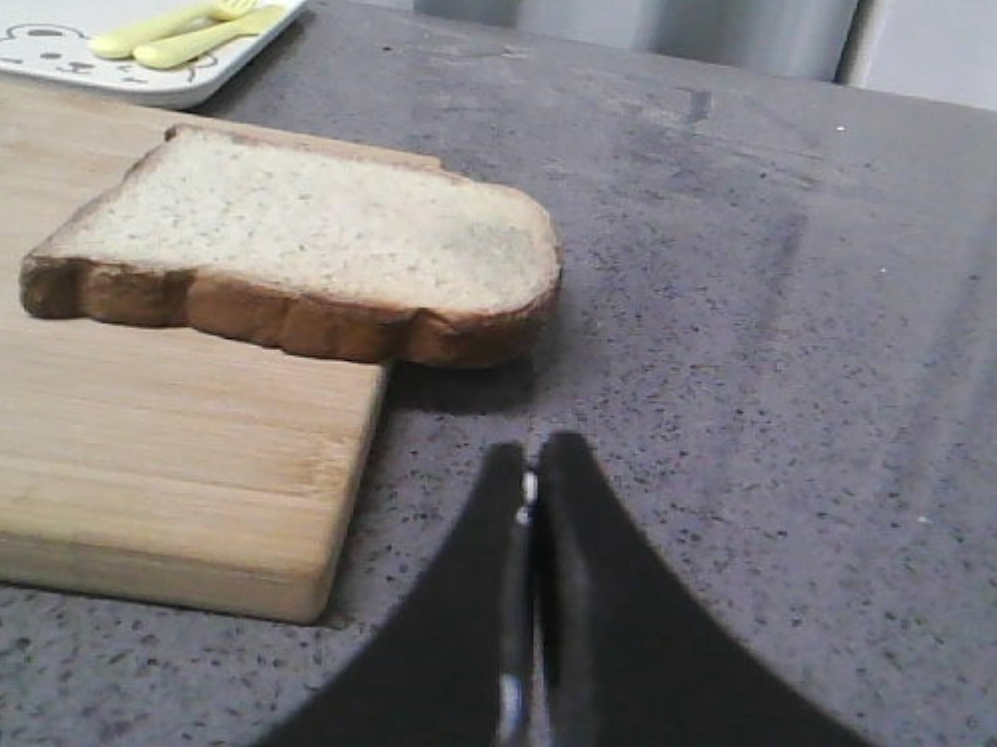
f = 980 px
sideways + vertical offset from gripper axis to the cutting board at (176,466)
8.0 cm left, 5.0 cm down
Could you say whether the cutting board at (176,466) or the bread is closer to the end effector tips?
cutting board
